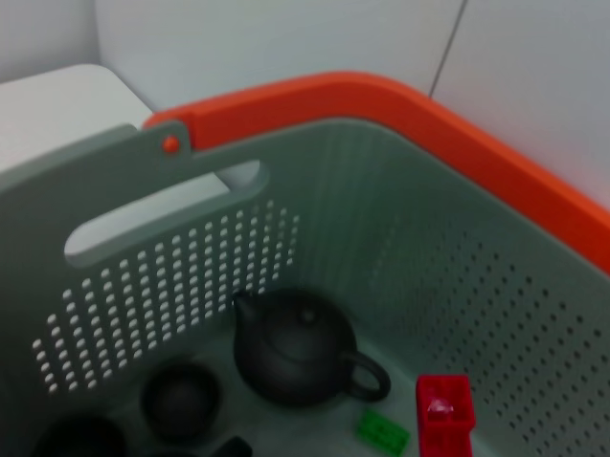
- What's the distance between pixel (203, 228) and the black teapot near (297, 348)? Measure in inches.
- 4 inches
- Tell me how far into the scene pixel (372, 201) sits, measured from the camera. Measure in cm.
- 36 centimetres
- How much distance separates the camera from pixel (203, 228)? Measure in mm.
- 321 millimetres
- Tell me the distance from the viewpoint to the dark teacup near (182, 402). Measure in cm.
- 37 centimetres
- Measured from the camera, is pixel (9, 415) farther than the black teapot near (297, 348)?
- No
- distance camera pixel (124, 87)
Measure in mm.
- 603 millimetres
